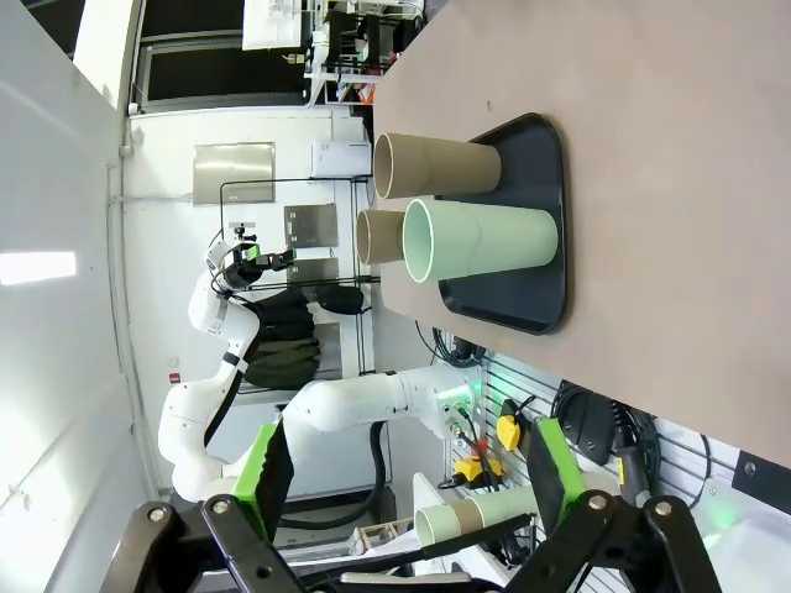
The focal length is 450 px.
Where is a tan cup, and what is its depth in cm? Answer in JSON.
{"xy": [413, 166], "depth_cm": 51.9}
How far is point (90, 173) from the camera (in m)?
2.885
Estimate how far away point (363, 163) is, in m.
4.193
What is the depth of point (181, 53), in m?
3.715
